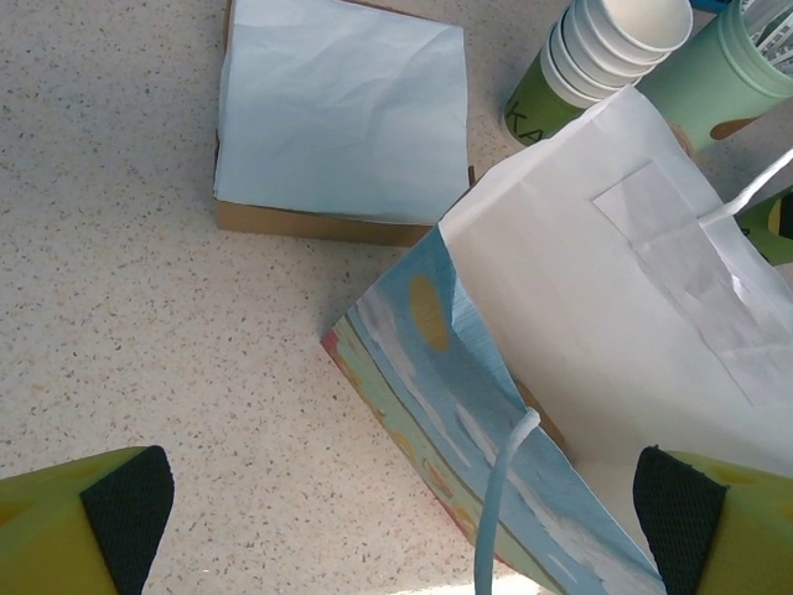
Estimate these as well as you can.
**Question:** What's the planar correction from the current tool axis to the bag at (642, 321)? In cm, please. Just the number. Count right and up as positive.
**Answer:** (13.2, -6.0)

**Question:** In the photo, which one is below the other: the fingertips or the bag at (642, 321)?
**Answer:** the fingertips

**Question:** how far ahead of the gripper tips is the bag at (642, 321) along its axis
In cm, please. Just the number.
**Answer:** 16.6

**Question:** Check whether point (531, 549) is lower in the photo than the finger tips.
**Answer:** yes

